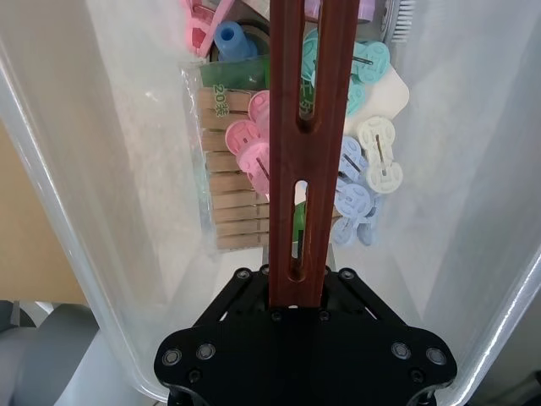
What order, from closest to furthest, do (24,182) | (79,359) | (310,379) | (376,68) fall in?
(310,379) < (376,68) < (24,182) < (79,359)

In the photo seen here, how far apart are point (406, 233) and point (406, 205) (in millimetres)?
34

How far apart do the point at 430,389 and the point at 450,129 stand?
0.199 metres

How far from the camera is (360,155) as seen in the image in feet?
0.729

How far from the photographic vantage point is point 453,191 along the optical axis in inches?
10.87

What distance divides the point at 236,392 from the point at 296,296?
1.76 inches

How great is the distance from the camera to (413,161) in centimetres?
25.6

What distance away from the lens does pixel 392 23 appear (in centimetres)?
19.3

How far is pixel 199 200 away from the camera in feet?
0.909

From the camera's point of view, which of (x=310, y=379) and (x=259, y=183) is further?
(x=259, y=183)

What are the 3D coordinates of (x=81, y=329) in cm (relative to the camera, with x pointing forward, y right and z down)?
(48.1, -27.4, 18.4)

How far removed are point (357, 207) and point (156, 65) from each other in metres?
0.169

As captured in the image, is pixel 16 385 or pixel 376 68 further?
pixel 16 385

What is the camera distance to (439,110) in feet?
0.767

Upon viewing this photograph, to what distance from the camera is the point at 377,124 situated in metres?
0.215

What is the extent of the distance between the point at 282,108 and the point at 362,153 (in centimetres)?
14.1

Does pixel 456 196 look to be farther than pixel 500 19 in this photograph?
Yes

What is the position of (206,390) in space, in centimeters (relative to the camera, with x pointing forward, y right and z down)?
(9.9, -1.9, 5.6)

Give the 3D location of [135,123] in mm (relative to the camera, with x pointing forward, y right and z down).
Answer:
(248, -100, -61)

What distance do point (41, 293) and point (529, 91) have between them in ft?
1.871

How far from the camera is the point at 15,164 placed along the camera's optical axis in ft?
1.103

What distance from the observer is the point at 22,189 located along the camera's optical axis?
35.2cm

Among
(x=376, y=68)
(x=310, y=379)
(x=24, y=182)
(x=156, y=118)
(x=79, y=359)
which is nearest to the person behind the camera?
(x=310, y=379)
